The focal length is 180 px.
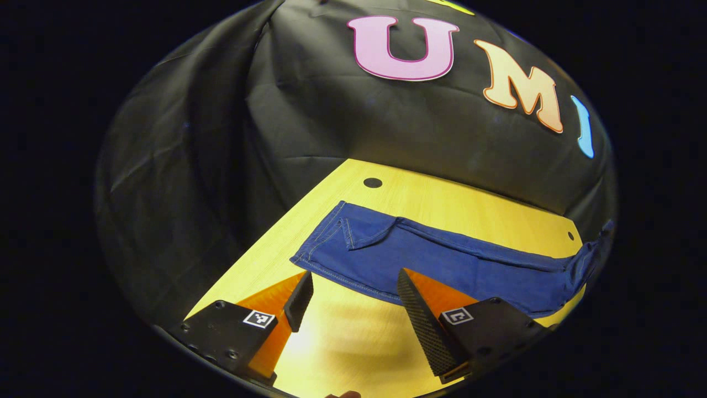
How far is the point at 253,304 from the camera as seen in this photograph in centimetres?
7.5
